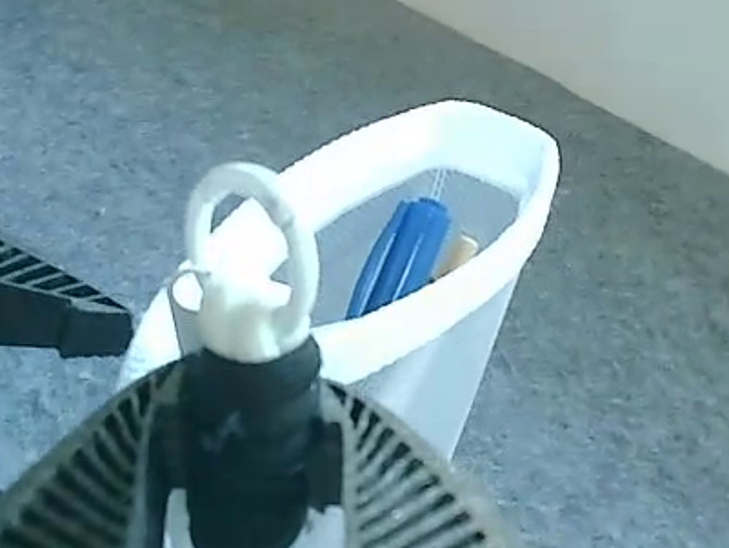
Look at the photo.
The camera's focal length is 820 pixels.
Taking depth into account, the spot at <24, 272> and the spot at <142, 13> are 49.1 cm apart.
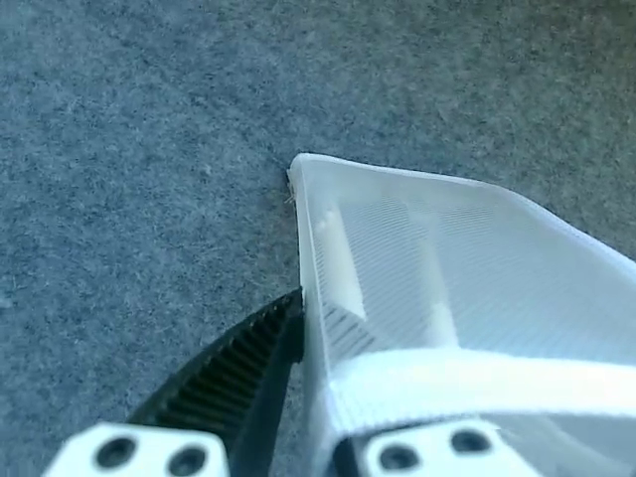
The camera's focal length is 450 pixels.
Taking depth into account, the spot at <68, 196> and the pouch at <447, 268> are 20.9 cm apart.
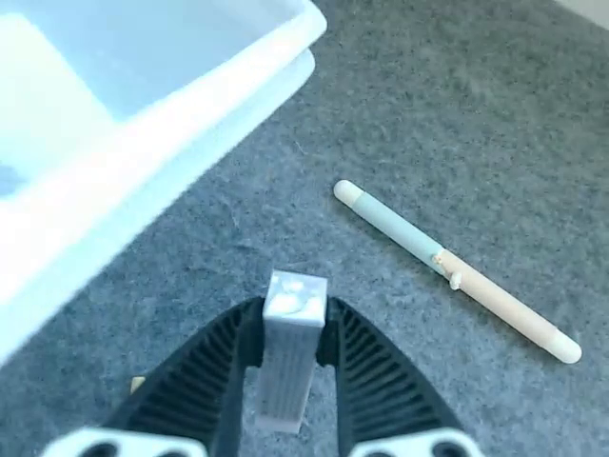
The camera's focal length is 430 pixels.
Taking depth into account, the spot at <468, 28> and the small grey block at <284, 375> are 29.0 cm apart.
